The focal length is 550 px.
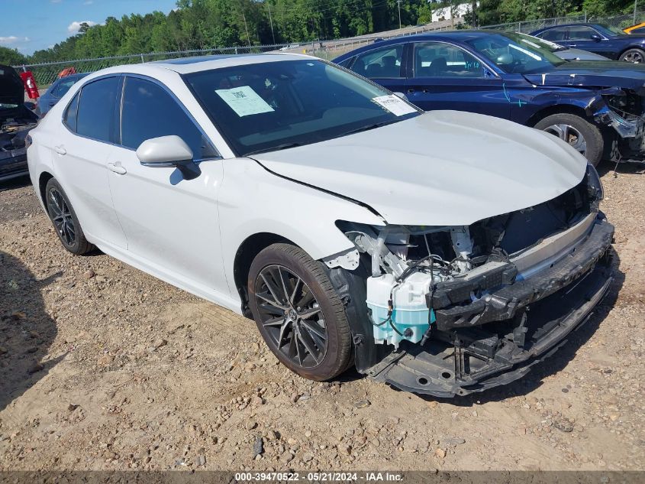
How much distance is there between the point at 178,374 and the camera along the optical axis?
11.5 ft

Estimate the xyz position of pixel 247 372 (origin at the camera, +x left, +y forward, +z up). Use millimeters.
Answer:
(465, 3420, -811)

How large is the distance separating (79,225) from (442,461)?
12.8ft

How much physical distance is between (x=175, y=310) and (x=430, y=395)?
90.4 inches

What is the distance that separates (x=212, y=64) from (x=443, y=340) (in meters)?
2.50

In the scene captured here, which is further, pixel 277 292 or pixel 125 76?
pixel 125 76

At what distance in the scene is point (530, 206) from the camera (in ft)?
8.91

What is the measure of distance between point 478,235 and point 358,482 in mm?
1302

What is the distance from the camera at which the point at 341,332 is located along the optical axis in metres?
2.78

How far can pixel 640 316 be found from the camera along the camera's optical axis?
3512 mm

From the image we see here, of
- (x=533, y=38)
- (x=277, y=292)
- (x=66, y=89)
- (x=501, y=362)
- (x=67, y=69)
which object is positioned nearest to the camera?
(x=501, y=362)

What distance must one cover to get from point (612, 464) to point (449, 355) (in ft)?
2.72

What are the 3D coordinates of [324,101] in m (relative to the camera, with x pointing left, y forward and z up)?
(-0.02, 3.89, 0.99)

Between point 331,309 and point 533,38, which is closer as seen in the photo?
point 331,309

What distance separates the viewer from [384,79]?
7.39m

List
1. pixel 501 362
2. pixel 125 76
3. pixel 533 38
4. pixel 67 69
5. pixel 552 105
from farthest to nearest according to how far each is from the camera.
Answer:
pixel 67 69, pixel 533 38, pixel 552 105, pixel 125 76, pixel 501 362

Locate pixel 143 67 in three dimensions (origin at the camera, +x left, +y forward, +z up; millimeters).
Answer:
(1307, 4027, 1274)

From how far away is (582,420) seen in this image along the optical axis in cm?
271

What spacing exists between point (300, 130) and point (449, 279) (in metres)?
1.50

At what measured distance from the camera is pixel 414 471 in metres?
2.53

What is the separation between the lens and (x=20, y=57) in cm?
5503

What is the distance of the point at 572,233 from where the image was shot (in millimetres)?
3086

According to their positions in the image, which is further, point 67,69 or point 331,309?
point 67,69
